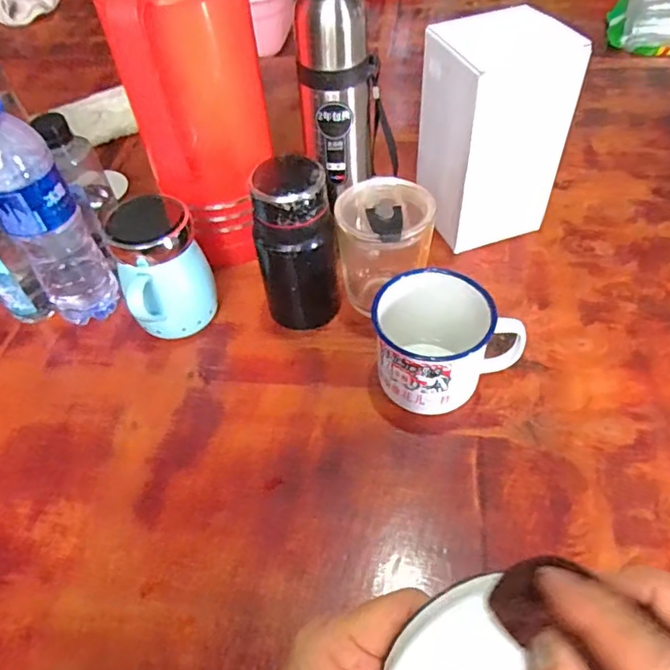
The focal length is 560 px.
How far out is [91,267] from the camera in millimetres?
554

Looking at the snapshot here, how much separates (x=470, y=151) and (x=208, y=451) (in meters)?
0.358

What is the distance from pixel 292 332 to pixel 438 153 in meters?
0.238

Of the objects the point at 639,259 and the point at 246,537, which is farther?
the point at 639,259

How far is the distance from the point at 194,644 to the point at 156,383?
232 millimetres

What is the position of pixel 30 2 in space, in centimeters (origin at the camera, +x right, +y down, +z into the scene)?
(-63.9, -69.7, 117.6)

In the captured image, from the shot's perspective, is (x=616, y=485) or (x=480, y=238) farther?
(x=480, y=238)

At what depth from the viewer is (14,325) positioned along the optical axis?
1.935ft

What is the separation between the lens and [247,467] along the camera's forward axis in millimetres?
466

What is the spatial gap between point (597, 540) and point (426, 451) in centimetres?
13.9

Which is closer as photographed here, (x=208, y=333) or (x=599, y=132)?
(x=208, y=333)

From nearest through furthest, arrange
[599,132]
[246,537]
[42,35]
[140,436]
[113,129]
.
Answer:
[246,537]
[140,436]
[599,132]
[113,129]
[42,35]

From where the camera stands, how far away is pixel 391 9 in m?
1.078

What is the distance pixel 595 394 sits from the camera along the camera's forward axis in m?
0.487

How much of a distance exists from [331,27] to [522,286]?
304 millimetres

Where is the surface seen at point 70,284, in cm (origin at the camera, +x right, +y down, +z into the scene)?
(-25.8, -4.9, 54.7)

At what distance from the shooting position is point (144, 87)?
457 mm

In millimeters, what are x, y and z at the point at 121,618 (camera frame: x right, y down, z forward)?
(-154, 205, 404)

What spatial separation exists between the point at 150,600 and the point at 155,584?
1.1 cm

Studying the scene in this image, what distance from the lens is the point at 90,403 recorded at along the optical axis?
20.57 inches

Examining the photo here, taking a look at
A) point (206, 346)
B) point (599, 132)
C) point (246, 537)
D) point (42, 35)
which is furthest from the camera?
point (42, 35)

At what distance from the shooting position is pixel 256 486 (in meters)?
0.456

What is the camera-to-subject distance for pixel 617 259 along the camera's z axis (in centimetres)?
59.2
